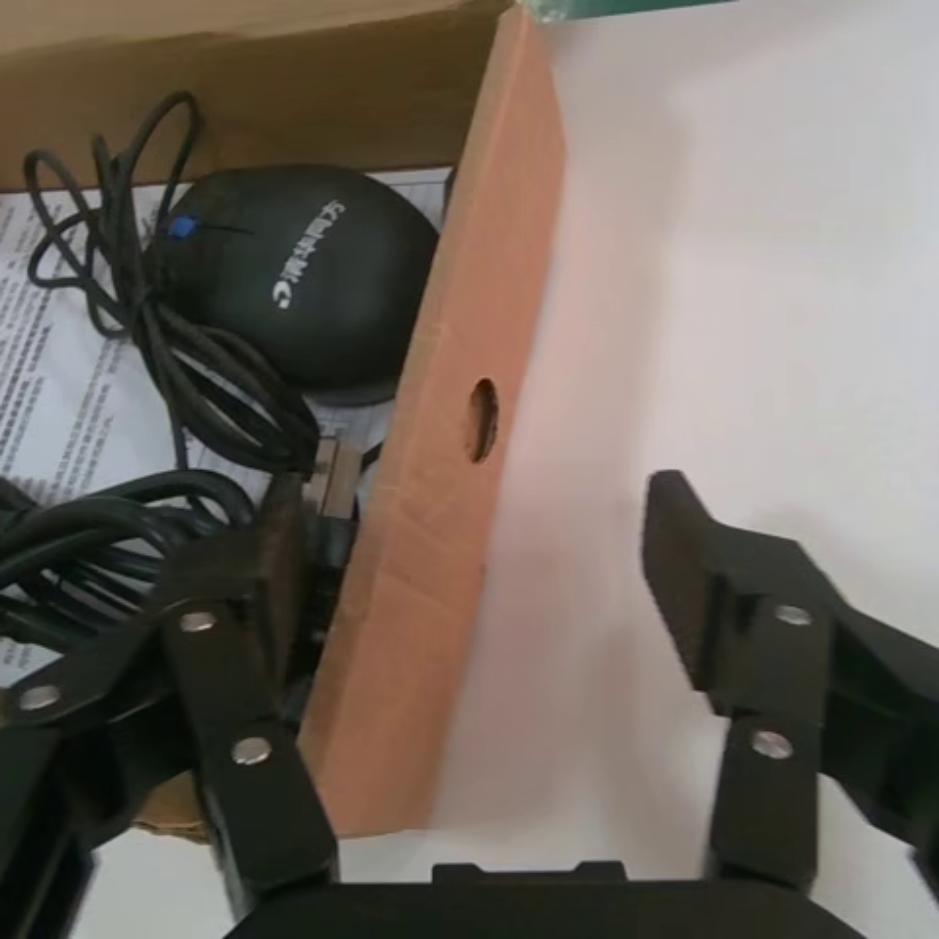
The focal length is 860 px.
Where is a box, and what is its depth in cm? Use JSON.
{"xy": [360, 83], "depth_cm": 22.1}
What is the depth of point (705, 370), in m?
0.20
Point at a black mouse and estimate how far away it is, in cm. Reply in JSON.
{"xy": [296, 245], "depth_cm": 20.2}
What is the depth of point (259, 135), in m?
0.25
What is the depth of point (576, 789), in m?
0.18
